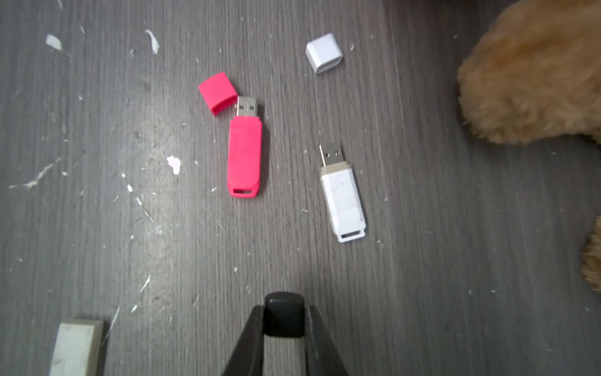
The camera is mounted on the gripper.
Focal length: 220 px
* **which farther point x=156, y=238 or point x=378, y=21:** Point x=378, y=21.
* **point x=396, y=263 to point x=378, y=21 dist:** 0.14 m.
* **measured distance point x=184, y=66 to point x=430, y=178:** 0.17 m.
